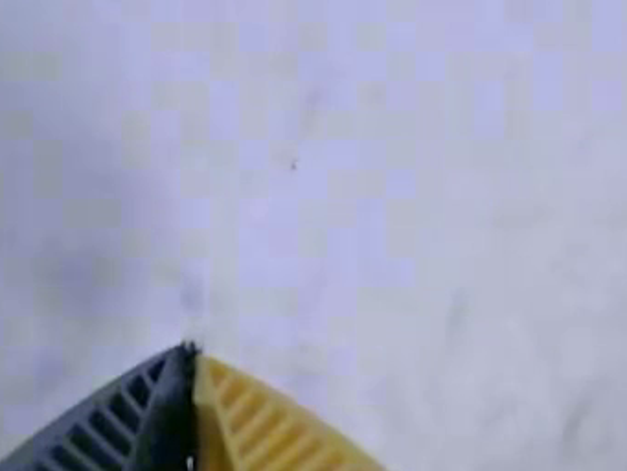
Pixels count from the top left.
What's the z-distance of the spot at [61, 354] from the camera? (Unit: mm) 138 mm.
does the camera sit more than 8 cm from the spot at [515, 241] Yes.
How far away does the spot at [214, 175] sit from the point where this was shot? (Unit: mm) 139 mm.
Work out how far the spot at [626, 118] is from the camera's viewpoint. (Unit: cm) 15.0 cm.
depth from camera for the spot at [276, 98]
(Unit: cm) 14.0 cm.
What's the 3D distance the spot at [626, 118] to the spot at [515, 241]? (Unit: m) 0.029 m.
